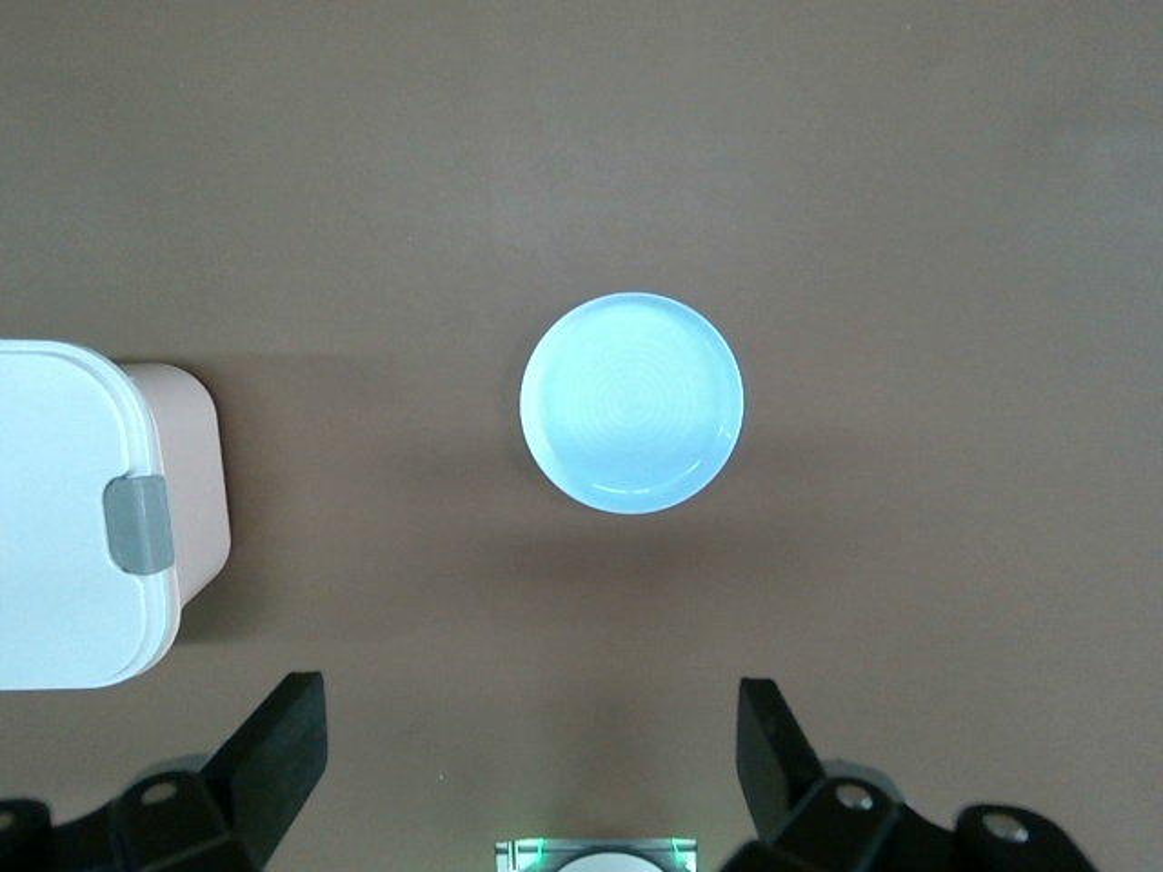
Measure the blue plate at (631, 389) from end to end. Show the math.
True size ≈ 18.4 cm
Edges: (520, 403), (742, 403)
Apparent size = 742 − 520 = 222 px
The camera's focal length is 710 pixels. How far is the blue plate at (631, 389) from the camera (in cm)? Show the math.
Distance = focal length × true size / apparent size = 710 × 18.4 / 222 = 58.8 cm
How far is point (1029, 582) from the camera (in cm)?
63.0
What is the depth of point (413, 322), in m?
0.586
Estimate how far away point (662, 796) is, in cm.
67.3
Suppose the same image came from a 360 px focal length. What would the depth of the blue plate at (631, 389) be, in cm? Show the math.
Distance = focal length × true size / apparent size = 360 × 18.4 / 222 = 29.8 cm
